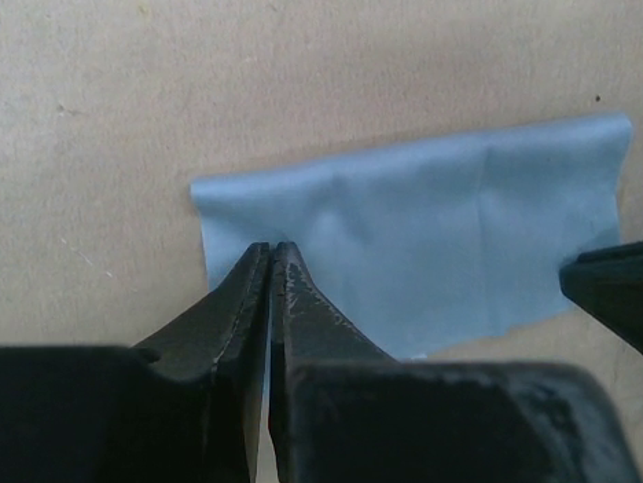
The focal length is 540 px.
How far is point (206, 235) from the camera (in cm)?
14.9
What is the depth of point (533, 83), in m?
0.171
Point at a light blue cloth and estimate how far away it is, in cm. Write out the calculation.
Location: (437, 241)
Opposite edges: (408, 144), (443, 346)
Size in the image = √((443 - 408)² + (346 - 144)²) = 205 px
True size ≈ 6.5 cm
Distance = focal length · true size / size in the image = 540 · 6.5 / 205 = 17.1 cm
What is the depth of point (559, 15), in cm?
17.2
